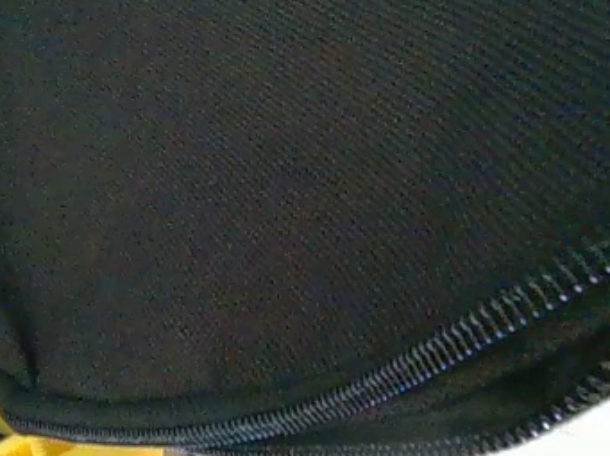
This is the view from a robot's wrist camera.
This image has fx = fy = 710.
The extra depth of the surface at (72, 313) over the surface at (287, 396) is 4 cm.
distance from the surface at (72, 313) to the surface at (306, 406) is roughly 7 cm
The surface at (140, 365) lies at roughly 14 cm from the camera.
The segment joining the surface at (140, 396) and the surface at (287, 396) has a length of 4 cm.
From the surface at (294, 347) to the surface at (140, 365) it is 4 cm.
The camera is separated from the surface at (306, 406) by 11 cm.
